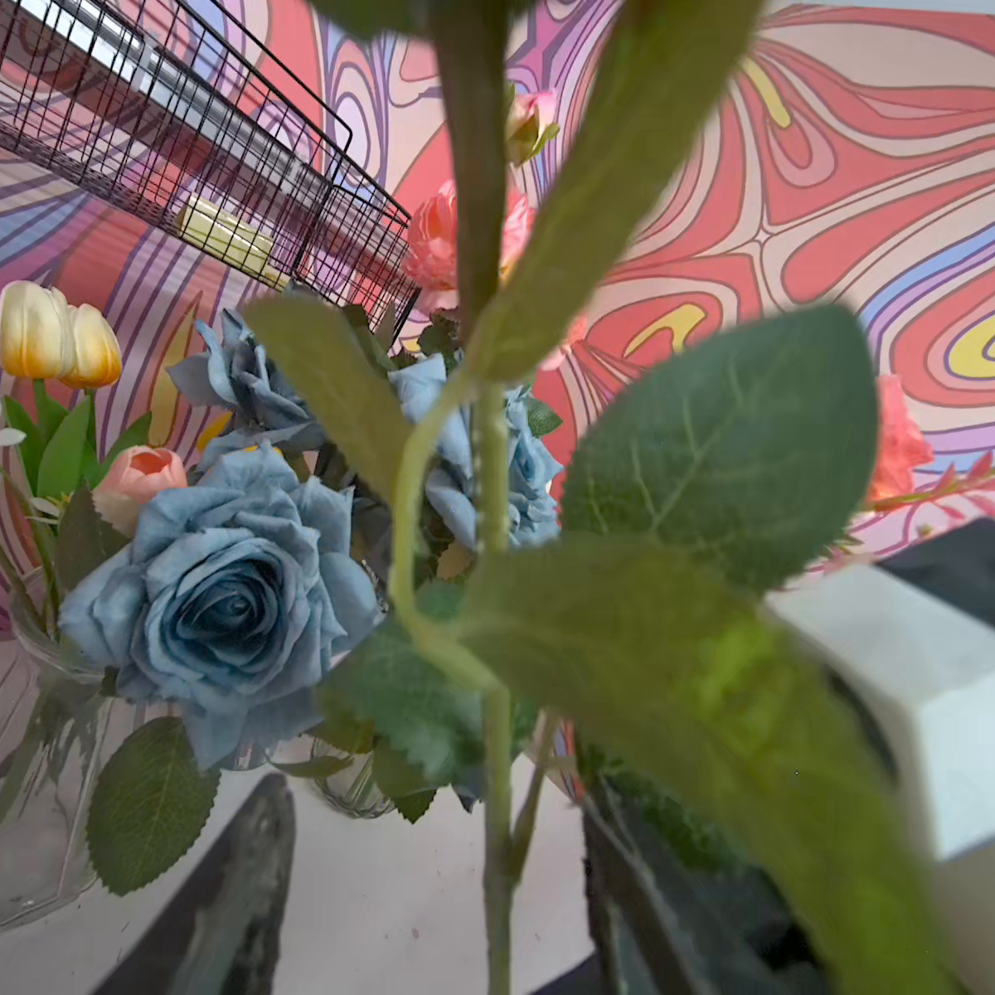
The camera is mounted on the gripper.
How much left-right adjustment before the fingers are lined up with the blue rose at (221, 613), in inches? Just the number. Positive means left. 2.5
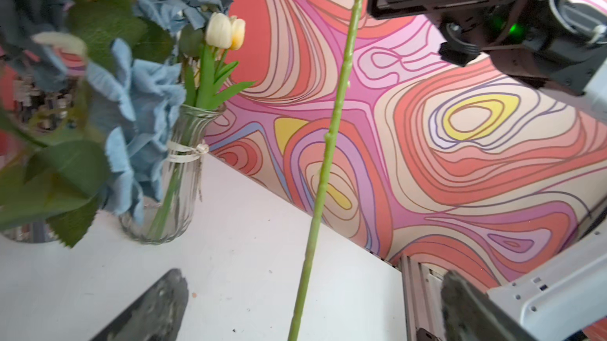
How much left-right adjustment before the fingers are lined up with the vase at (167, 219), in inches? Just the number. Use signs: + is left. 8.3
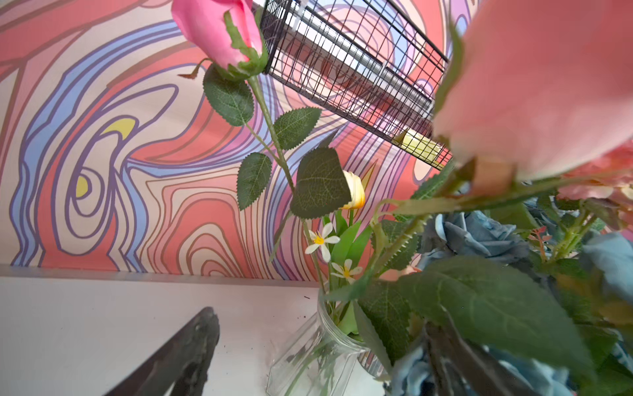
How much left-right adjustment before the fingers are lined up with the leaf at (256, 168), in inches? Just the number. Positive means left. 2.1
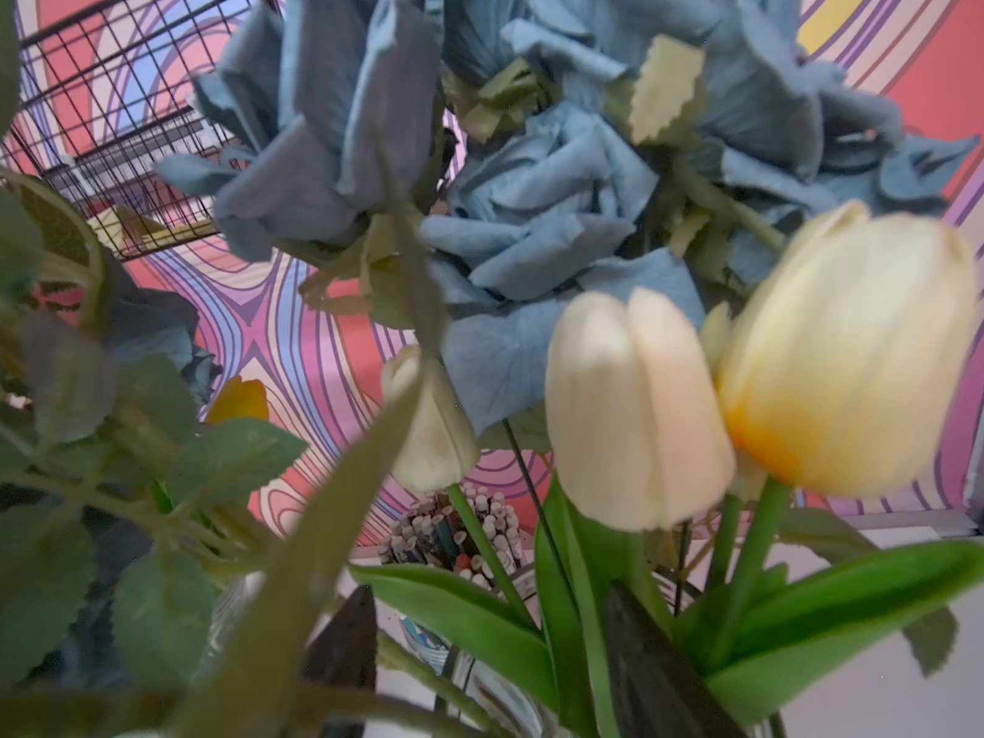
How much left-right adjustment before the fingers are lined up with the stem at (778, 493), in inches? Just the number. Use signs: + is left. -2.2
